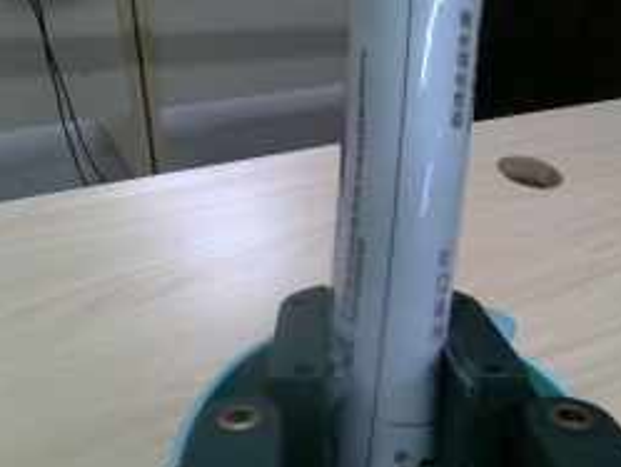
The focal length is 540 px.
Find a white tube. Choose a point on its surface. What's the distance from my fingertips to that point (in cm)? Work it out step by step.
Where the fingertips would meet: pixel (370, 333), depth ≈ 11.4 cm
White tube: pixel (415, 33), depth ≈ 7.4 cm
Ahead = object depth - fingertip depth = 7.4 - 11.4 = -4.0 cm
Right of the fingertips ≈ 0.3 cm
Down from the fingertips ≈ -4.3 cm
Distance = √(ahead² + right² + down²) = √((-4.0)² + 0.3² + (-4.3)²) = 5.9 cm
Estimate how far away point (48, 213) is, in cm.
31.5
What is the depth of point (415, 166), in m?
0.08
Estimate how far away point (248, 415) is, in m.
0.07
